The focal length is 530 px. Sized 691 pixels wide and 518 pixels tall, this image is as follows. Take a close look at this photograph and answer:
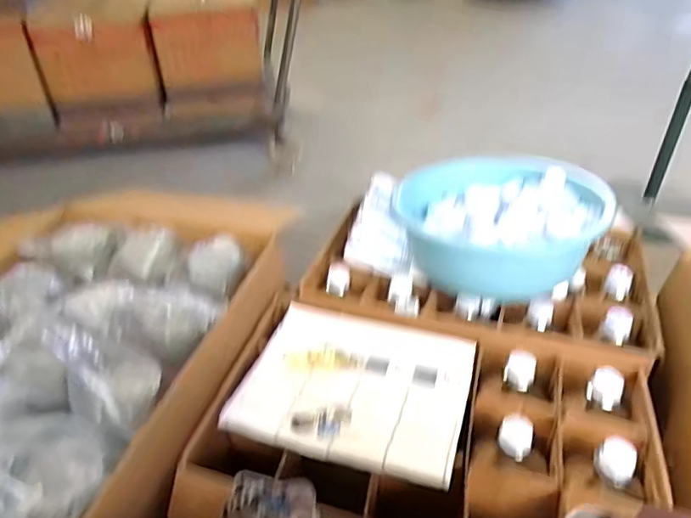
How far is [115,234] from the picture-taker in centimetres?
97.4

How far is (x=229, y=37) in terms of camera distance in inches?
70.77

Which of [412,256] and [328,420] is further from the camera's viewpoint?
[412,256]

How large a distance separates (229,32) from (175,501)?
1.558 metres

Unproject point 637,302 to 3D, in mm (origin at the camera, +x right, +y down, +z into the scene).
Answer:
(522, 78, 952)

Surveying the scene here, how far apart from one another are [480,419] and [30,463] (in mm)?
571

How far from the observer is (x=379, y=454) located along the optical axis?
665 millimetres

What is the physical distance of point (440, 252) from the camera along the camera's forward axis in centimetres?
90.2

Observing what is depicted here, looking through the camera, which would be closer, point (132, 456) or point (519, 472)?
point (132, 456)

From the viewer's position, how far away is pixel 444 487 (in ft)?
2.056

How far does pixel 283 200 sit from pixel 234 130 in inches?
12.73

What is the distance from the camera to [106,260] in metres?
0.961

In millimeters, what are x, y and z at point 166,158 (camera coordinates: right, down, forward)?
(-655, -369, 1950)

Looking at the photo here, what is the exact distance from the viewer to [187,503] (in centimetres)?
66.8

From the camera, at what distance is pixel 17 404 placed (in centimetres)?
65.5

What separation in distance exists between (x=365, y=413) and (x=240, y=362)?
21.1 centimetres

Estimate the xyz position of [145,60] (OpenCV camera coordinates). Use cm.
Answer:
(-70.0, -69.4, 186.1)

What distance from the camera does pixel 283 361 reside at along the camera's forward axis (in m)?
0.796

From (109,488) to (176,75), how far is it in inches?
63.01

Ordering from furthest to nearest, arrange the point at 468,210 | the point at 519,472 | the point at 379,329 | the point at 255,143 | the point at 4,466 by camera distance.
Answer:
the point at 255,143 → the point at 468,210 → the point at 379,329 → the point at 519,472 → the point at 4,466

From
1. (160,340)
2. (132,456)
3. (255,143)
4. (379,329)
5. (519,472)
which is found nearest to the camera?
(132,456)

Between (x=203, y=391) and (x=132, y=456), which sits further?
(x=203, y=391)

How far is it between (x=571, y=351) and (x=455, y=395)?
24.8cm
